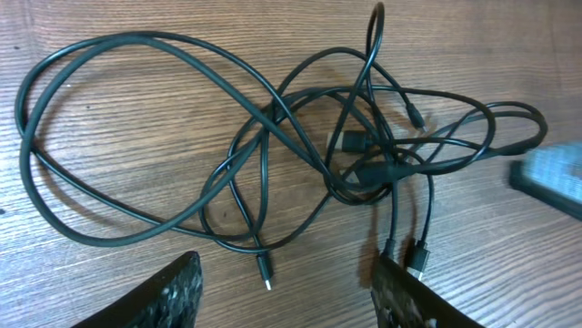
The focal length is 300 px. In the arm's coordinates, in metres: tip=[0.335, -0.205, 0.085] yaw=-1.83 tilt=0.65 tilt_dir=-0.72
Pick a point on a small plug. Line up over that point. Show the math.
Small plug: pixel (264, 260)
Going straight down, the gripper lands at: (242, 235)
Gap right in the picture ≈ 0.015 m
Gap up in the picture ≈ -0.016 m
Picture right, in the arm's axes = (cos(yaw), sin(yaw)) = (cos(-1.83), sin(-1.83)) = (-0.256, -0.967)
Picture up, in the arm's axes = (-sin(yaw), cos(yaw)) = (0.967, -0.256)
Move = gap right * picture right + gap up * picture up = 0.015 * (-0.256, -0.967) + (-0.016) * (0.967, -0.256) = (-0.019, -0.010) m
New position = tip + move = (0.335, -0.205) + (-0.019, -0.010) = (0.316, -0.215) m
Distance to move = sqrt((-0.019)^2 + (-0.010)^2) = 0.021 m
Lined up before moving (within 0.02 m)? 0.021 >= 0.02, so no
